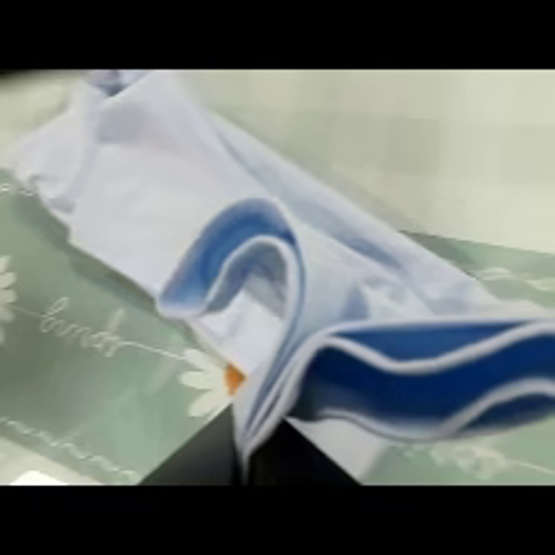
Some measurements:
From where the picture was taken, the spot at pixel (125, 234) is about 50 cm away.
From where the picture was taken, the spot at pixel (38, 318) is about 55 cm away.
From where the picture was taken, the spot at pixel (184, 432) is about 48 cm away.
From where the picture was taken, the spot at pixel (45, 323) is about 55 cm away.
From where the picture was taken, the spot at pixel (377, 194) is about 41 cm away.
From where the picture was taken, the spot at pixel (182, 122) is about 47 cm away.
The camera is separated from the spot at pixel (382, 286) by 40 cm.
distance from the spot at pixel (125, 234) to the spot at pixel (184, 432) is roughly 18 cm
